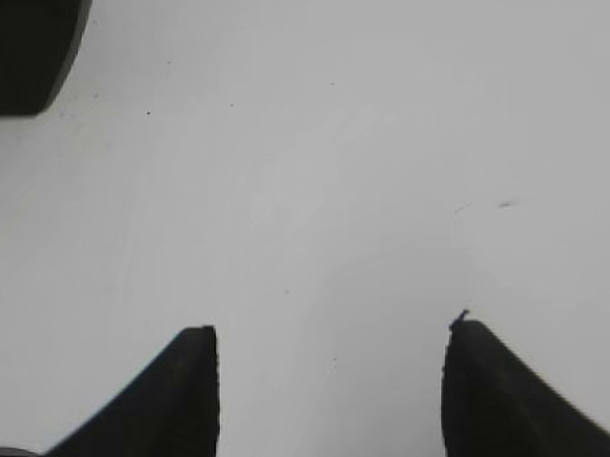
| Euclidean pixel (239, 79)–pixel (118, 329) (centimetres) | 18.4 |
| pixel (132, 365) depth value (centimetres) | 33.4 |
| pixel (571, 283) z-depth (centimetres) | 34.0 |
